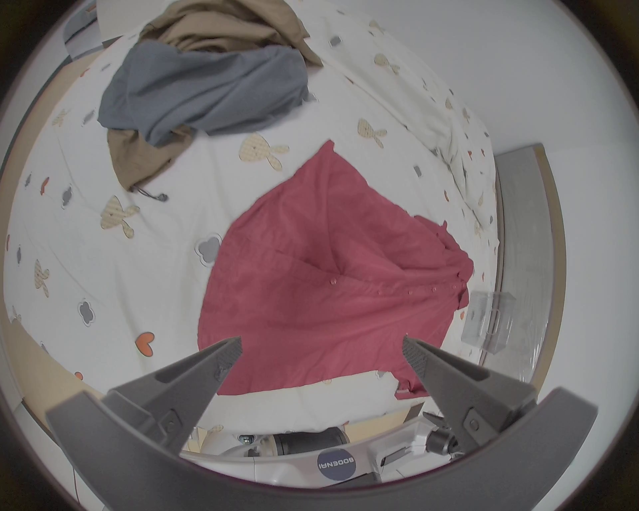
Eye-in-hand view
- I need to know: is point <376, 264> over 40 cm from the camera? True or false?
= False.
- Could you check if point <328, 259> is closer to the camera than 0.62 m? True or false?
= True.
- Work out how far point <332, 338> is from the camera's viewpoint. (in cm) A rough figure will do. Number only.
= 27
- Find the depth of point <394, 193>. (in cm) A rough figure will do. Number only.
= 36
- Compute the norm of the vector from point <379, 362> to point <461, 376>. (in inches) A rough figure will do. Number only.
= 14
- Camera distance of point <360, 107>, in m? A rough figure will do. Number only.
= 0.34
